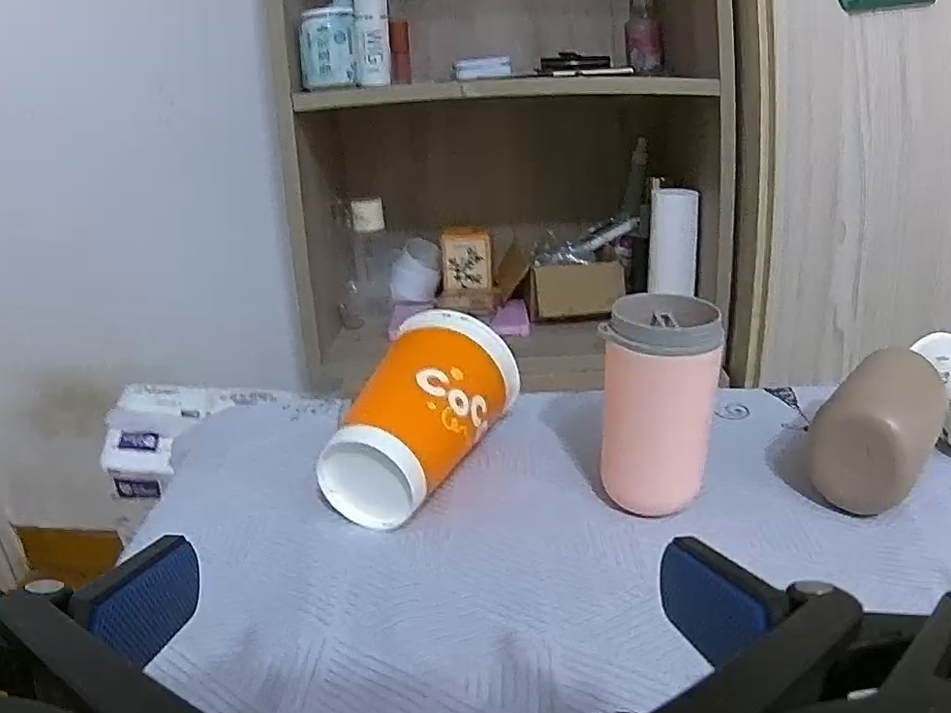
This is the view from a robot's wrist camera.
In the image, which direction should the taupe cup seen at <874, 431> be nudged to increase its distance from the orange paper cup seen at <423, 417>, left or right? right
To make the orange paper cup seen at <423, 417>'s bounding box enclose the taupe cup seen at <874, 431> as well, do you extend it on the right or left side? right
